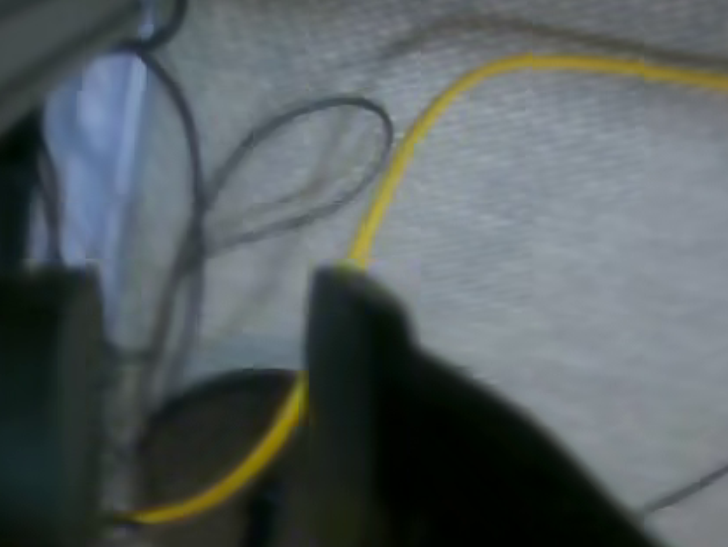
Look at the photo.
**What distance separates the point at (25,257) from the camera?**
approximately 0.613 m

**Report the depth value at the point at (507,140).**
approximately 0.638 m

**The point at (224,535) closer than the point at (426,95)? (yes/no)**
no

**What is the distance between the point at (426,95) and the point at (576,189), measured point to point?**
approximately 0.115 m

**Checking: how far is the point at (596,23) from my camera right now?**
approximately 0.613 m

**What depth would a depth sensor at the camera report for the point at (576,189)?**
approximately 0.651 m

**How far is the point at (617,357) from me, looking through this camera?**
approximately 0.698 m

